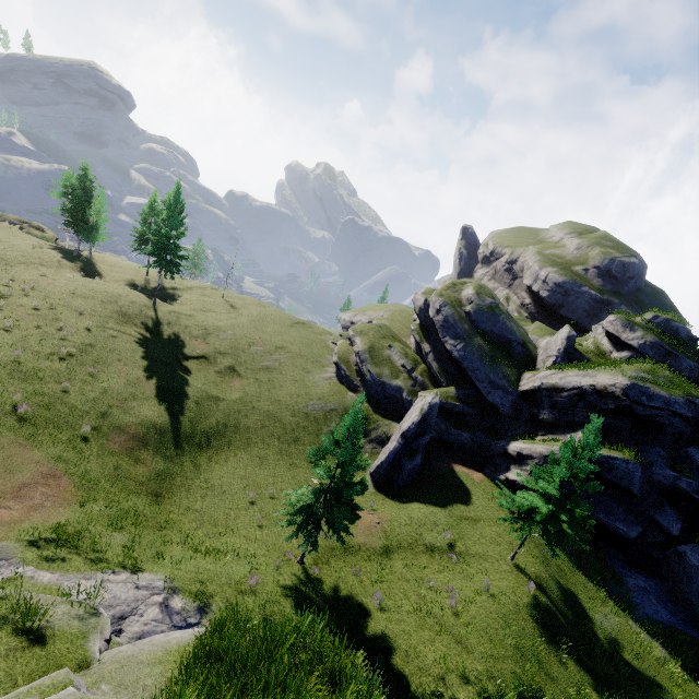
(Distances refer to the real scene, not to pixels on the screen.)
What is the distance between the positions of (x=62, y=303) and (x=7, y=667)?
120ft

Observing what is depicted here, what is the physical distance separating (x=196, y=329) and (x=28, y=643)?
38359mm

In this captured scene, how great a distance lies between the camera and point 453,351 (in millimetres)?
34344

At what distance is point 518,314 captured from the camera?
5688cm

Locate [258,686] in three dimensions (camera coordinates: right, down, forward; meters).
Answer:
(-1.65, 6.08, 6.31)

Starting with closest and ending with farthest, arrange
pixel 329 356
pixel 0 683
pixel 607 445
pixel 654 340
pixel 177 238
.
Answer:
pixel 0 683, pixel 607 445, pixel 654 340, pixel 177 238, pixel 329 356

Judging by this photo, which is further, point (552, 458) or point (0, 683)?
point (552, 458)

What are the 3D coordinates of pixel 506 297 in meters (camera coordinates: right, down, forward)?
(27.02, -8.94, 60.25)

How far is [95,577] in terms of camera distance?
13.4 metres

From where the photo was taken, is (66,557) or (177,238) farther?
(177,238)

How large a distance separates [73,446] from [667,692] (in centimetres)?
3459

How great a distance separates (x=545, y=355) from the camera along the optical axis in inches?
1299

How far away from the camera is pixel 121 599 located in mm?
12859

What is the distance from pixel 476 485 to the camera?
29.0 metres

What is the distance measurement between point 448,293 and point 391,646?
31109 millimetres

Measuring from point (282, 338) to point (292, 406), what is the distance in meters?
15.8

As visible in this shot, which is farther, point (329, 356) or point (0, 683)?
point (329, 356)

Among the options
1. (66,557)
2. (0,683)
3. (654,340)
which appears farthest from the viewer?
(654,340)

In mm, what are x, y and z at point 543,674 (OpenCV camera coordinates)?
(8936, 14977, 16109)

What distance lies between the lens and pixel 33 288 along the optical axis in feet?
115

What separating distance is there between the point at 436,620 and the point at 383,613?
106 inches

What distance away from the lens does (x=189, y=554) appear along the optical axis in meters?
17.6

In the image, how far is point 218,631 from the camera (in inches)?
317
